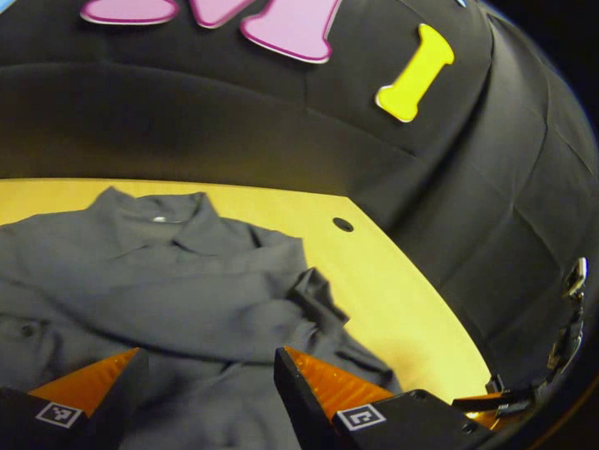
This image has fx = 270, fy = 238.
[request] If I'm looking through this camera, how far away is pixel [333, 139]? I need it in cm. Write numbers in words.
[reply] fifty-one centimetres
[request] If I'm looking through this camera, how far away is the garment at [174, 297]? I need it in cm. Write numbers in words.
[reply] twenty-six centimetres
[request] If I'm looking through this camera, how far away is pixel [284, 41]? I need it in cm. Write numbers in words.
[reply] twenty-nine centimetres
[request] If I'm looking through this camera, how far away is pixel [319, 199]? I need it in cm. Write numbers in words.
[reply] sixty-five centimetres
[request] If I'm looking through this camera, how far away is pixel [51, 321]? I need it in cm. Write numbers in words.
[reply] sixteen centimetres
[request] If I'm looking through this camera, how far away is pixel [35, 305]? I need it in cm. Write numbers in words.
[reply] sixteen centimetres
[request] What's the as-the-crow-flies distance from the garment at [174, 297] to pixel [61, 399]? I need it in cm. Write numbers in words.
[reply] twenty-two centimetres
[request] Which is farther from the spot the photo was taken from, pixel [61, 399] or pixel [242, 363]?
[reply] pixel [242, 363]
